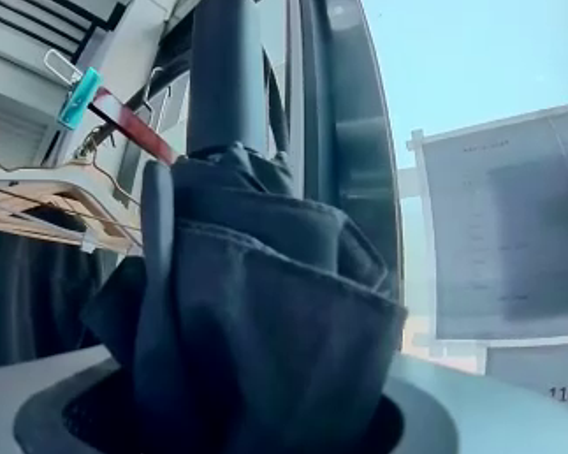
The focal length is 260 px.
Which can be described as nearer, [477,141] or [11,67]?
[477,141]

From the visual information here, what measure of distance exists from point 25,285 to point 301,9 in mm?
1010

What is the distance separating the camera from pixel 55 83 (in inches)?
56.41

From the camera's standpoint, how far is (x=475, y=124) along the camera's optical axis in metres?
0.36

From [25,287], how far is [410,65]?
40.19 inches

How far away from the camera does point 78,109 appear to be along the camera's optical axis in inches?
7.47

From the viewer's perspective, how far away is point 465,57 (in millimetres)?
381

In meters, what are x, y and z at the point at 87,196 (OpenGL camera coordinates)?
(-0.380, 0.054, -0.427)

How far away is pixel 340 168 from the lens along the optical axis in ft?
1.54

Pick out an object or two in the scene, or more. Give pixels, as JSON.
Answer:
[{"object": "umbrella", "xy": [255, 322]}]

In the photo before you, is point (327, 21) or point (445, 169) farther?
point (327, 21)

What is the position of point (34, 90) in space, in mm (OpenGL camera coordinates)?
(-1884, 1026, -1327)

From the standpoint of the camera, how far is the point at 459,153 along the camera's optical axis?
0.37m

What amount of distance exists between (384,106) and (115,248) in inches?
23.69

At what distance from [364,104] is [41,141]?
2774 mm

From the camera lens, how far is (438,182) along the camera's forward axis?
384 millimetres

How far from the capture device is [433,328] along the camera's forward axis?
0.35 meters
